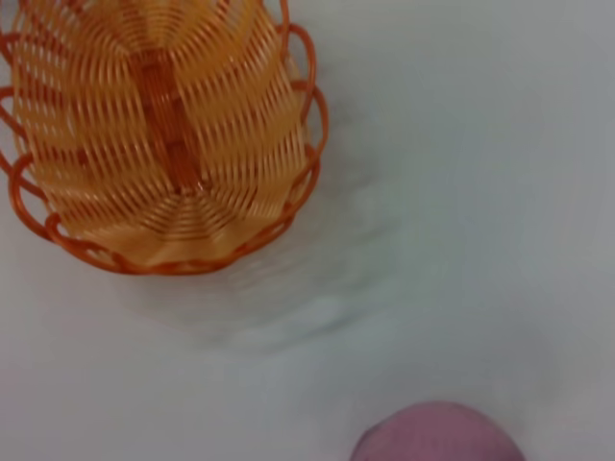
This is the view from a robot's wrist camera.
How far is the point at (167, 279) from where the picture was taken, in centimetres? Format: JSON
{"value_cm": 24.1}
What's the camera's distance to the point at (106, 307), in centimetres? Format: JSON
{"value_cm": 23.5}
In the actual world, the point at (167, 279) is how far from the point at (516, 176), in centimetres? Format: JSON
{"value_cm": 16.3}
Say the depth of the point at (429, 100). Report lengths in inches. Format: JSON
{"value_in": 11.1}
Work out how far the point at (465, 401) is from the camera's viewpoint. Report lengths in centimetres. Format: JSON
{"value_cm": 22.9}
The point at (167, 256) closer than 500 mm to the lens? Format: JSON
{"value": true}
